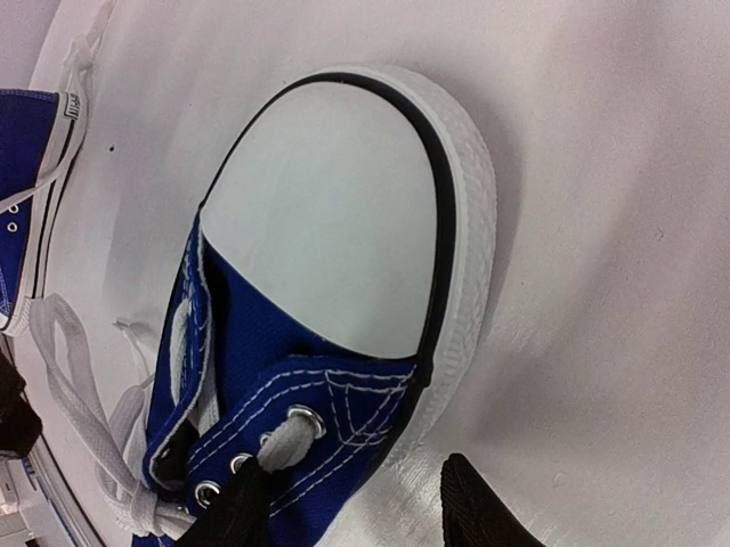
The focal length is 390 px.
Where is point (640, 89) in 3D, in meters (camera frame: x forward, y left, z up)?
(0.075, -0.073, 0.048)

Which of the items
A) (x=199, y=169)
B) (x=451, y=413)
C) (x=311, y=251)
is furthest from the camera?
(x=199, y=169)

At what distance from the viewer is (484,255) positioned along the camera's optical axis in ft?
0.243

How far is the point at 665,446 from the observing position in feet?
0.240

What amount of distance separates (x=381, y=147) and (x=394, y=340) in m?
0.035

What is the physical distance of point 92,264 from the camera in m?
0.214

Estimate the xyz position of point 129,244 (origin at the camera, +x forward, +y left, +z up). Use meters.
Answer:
(0.186, 0.122, 0.016)

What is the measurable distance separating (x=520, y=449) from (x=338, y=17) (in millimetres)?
151

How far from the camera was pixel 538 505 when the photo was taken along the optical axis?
3.53 inches

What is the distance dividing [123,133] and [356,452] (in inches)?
8.54

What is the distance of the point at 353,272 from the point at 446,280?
0.056 ft

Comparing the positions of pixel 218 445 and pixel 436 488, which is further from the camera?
pixel 436 488

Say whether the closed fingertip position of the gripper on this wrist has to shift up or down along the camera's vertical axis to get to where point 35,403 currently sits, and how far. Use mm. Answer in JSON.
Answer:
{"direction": "down", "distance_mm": 98}

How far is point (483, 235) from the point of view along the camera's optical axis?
73mm

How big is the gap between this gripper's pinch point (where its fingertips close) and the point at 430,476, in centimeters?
2.5

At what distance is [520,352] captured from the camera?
0.094m

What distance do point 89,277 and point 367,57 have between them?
0.716 feet

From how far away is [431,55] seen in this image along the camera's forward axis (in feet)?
0.340

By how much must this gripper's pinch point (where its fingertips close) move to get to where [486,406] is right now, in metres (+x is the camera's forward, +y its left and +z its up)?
(0.004, -0.033, 0.015)

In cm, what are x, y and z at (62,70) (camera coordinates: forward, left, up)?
(24.6, 25.9, 18.0)

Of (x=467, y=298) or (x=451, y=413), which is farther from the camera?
(x=451, y=413)

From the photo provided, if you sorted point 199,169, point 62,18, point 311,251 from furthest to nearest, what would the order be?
point 62,18 > point 199,169 > point 311,251

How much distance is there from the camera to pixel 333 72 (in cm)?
7.7

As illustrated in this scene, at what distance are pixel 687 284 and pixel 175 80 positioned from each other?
0.221 meters

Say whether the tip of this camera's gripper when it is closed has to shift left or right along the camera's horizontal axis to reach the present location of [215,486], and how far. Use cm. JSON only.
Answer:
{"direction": "left", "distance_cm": 3.8}

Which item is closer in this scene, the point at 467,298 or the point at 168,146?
the point at 467,298

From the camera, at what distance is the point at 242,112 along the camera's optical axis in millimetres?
142
